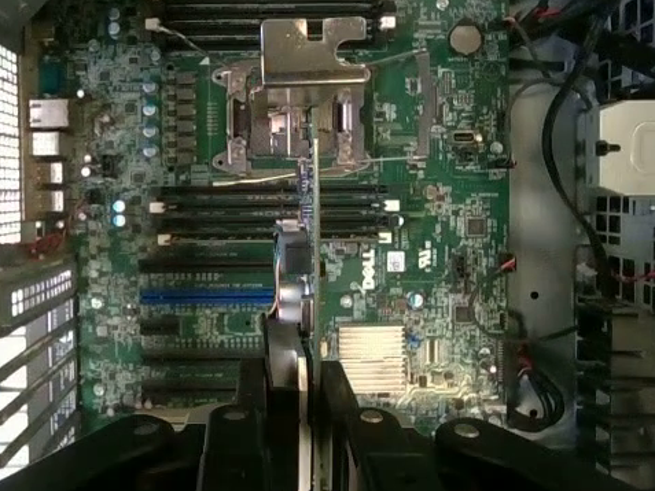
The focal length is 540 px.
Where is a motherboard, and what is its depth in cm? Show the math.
Pixel: (186, 166)
Edges: (50, 206), (507, 206)
Span in pixels = 507 - 50 = 457 px
Actual span ≈ 29.3 cm
Distance = focal length × actual span / span in pixels = 540 × 29.3 / 457 = 34.6 cm
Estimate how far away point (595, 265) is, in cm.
34.1
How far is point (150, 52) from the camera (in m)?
0.349
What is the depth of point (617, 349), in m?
0.281
